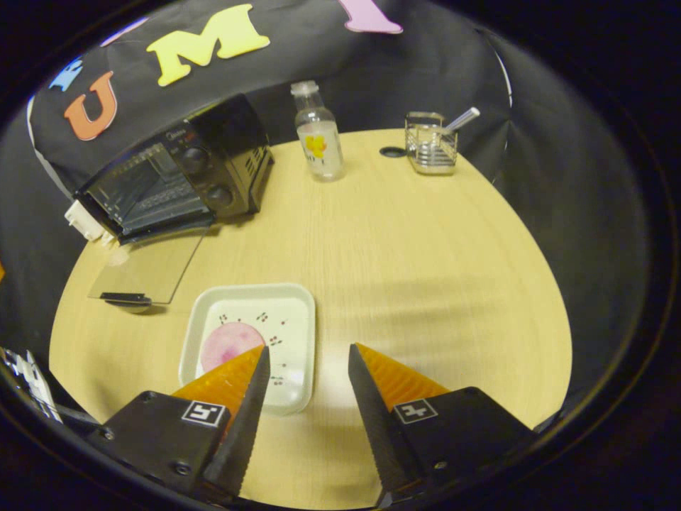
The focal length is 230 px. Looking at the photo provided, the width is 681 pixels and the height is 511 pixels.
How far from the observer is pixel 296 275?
0.251m

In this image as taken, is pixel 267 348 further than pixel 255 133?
No

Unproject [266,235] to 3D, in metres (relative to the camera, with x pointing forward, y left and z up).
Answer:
(0.299, 0.101, 0.031)

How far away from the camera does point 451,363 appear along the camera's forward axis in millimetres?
167

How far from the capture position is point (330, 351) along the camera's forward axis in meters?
0.191

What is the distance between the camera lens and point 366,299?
8.74 inches

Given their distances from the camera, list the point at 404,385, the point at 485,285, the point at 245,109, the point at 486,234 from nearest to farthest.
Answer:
the point at 404,385 → the point at 485,285 → the point at 486,234 → the point at 245,109

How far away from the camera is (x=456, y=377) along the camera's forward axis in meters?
0.157

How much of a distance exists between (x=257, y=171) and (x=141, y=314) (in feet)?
1.102

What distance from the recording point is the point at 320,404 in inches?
6.24

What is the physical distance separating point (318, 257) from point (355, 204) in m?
0.110

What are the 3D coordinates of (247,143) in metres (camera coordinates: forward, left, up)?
(0.318, 0.149, 0.220)

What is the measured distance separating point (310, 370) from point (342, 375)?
0.030 metres

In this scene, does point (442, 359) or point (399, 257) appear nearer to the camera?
point (442, 359)

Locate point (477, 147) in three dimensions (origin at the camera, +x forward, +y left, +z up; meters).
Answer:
(0.600, -0.497, 0.418)

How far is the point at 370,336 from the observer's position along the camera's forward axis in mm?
197

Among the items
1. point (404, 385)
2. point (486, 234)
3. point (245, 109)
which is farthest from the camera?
point (245, 109)

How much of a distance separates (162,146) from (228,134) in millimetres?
100

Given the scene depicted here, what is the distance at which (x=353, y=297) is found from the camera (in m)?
0.226

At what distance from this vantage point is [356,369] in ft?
0.416

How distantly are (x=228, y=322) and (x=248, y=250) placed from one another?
0.115m

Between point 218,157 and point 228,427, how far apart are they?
0.992 feet

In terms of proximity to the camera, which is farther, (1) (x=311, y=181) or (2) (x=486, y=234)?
(1) (x=311, y=181)
